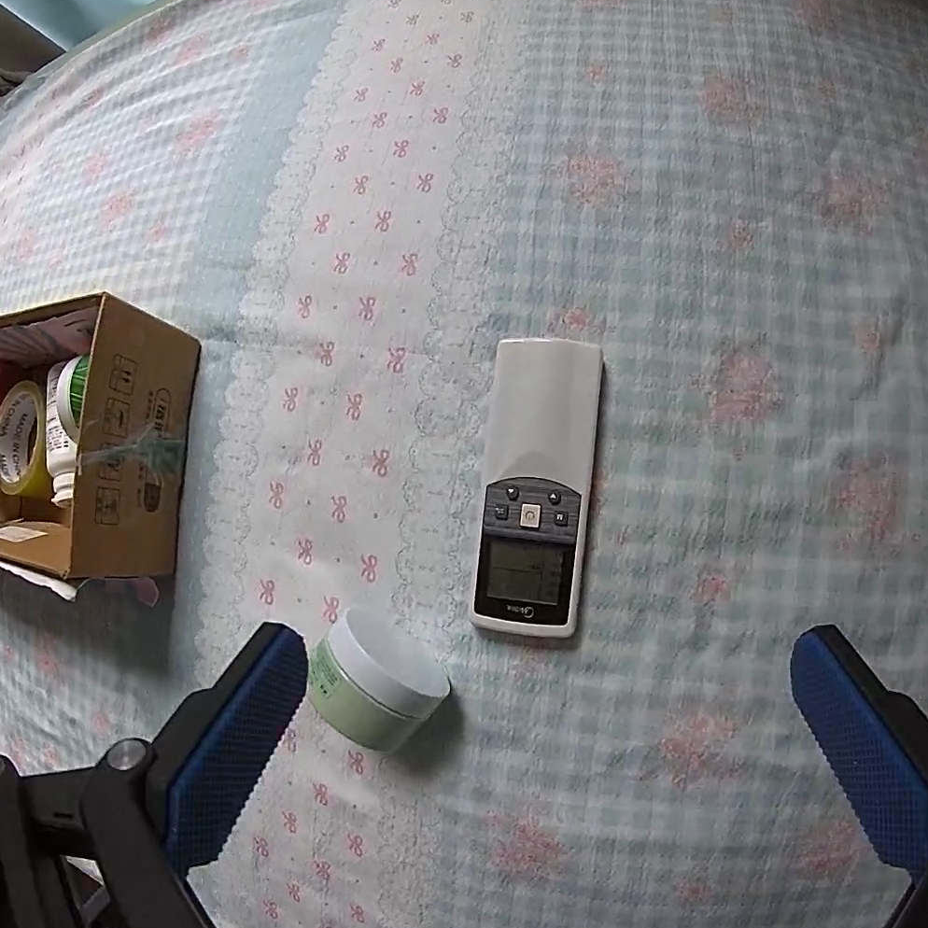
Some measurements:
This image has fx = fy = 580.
- How far should the jaws open to grab the white remote? [mm]
- 56 mm
- wondering how long the white remote is
[mm]
- 156 mm
- please estimate depth for the cardboard box
[mm]
- 274 mm
- how far away is the white remote from the camera in this shot
[mm]
- 300 mm
